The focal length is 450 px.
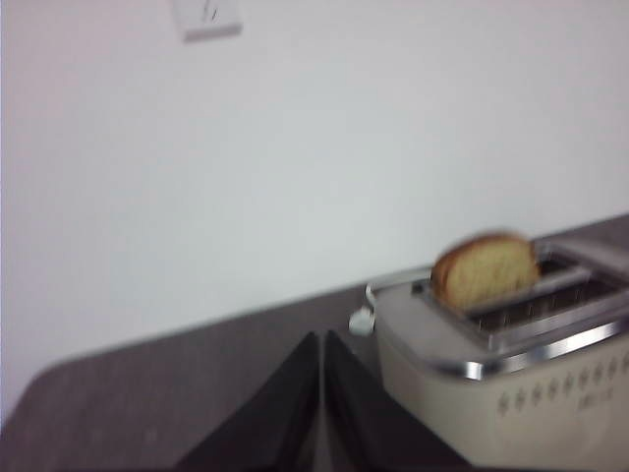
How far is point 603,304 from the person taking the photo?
14.08 inches

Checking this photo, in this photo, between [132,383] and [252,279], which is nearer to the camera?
[132,383]

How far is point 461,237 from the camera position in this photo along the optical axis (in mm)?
910

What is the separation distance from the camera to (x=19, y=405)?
659 mm

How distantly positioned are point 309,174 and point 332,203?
70 mm

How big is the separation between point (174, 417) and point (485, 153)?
705 millimetres

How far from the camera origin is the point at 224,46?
0.69 meters

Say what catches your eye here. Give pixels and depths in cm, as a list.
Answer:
- toaster [511,369]: 31.5 cm

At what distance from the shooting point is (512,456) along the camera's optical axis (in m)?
0.34

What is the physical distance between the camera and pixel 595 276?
1.331 ft

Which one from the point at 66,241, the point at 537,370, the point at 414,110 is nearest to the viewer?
the point at 537,370

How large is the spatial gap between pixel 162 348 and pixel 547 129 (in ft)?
2.72

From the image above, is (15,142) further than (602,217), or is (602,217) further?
(602,217)

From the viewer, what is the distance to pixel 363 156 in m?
0.80

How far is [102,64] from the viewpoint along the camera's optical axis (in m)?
0.66

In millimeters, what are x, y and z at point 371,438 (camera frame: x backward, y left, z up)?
(-73, -8, -33)

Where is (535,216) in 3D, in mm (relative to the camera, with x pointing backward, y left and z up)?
(-946, -450, 41)

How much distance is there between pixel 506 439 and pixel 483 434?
2.0cm
